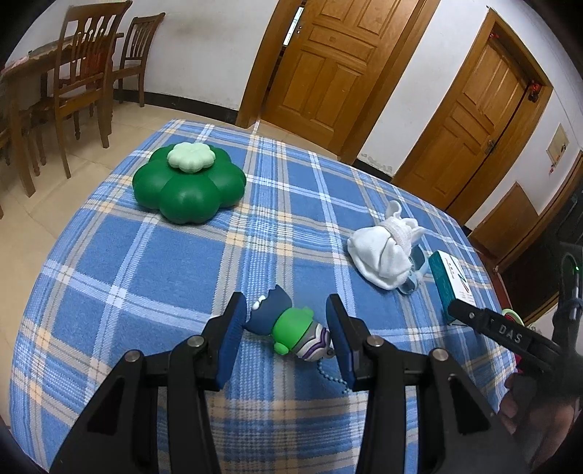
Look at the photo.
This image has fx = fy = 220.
(1) checking depth order, the surface at [390, 174] or the surface at [227, 397] nearer the camera?
Solution: the surface at [227, 397]
(2) How far from the camera would you say the surface at [128, 103] is?
Solution: 1.43 metres
(3) The surface at [226, 290] and the surface at [342, 312]: which is further from the camera?
Solution: the surface at [226, 290]
(4) So how far away from us is the surface at [446, 146] in this picture?
Solution: 1.51 metres
(5) does the camera sit more than 0.78 metres from the surface at [321, 97]
Solution: yep
(6) If you stretched a string from the surface at [446, 146] straight to the surface at [226, 290], how long would it be?
Solution: 2.19 metres
